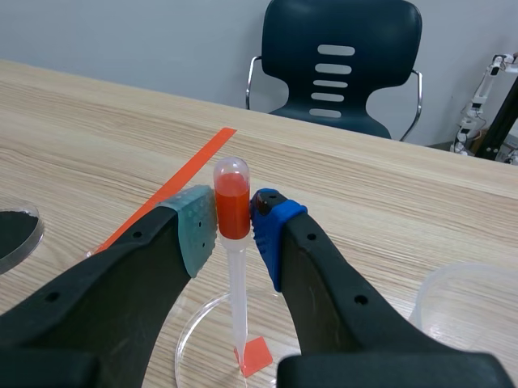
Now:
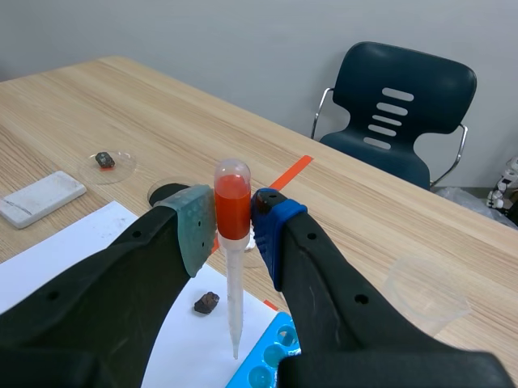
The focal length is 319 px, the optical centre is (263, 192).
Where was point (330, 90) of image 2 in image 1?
[257, 58]
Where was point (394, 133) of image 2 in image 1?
[342, 98]
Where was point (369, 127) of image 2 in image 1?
[312, 96]
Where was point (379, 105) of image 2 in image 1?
[317, 67]
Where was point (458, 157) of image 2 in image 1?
[419, 108]
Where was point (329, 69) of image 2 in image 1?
[251, 37]
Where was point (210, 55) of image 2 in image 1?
[100, 41]
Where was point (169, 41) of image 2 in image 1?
[38, 30]
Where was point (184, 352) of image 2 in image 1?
out of view
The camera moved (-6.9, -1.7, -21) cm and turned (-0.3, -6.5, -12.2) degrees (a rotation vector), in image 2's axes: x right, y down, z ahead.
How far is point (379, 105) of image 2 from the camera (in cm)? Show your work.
Same point in image 1: (317, 67)
Lens distortion: small
Without the rotation = (317, 67) rotated by (0.3, 6.5, 12.2) degrees = (382, 80)
Shift in y = 80 − 105 = -25 px
Pixels from centre = 80 − 192 = -112 px
Depth = (focal length × move down − pixels from centre × move ahead) ÷ shift = (319 × (-1.7) − (-112) × (-21)) ÷ (-25) = (-542.3 − 2352) ÷ (-25) = -2894.3 ÷ (-25) = 115.8 cm
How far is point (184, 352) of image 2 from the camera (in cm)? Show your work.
Same point in image 1: out of view, so can't triangulate
Depth by eye ≈ 33.6 cm
